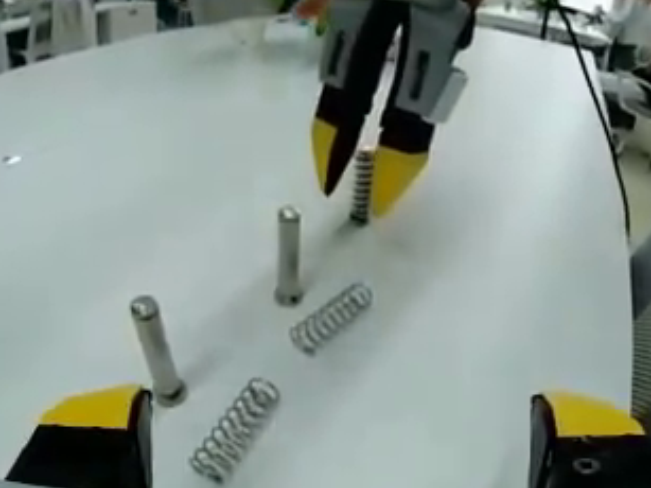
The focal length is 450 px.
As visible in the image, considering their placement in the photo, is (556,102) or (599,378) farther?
(556,102)

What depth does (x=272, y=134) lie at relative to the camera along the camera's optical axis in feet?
1.58

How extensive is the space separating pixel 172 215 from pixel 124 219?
4.0 cm

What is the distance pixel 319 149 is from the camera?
0.27 meters

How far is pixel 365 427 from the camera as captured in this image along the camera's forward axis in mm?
190

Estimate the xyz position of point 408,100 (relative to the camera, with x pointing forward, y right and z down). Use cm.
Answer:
(22.7, 4.4, -7.6)

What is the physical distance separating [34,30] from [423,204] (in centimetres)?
274.4

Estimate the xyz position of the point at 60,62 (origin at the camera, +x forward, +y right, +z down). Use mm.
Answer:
(853, -628, -397)

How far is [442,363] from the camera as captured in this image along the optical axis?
0.730 feet

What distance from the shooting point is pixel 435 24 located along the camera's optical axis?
0.20 meters

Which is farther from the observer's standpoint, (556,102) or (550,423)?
(556,102)

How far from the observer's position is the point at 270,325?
0.24 metres

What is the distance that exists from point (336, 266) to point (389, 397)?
10.7cm

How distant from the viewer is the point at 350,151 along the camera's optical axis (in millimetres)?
270

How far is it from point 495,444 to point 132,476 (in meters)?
0.16

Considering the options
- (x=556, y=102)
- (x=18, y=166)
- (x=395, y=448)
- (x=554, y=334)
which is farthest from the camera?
(x=556, y=102)

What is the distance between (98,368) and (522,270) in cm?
26.9

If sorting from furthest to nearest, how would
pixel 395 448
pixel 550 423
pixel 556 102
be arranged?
pixel 556 102, pixel 395 448, pixel 550 423

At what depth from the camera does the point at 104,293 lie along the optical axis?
0.25 m

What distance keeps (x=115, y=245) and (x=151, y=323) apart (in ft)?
0.51

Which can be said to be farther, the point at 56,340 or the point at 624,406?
the point at 56,340

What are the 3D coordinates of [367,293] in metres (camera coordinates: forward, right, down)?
(0.260, 0.024, 0.029)

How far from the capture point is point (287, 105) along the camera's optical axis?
1.897 ft
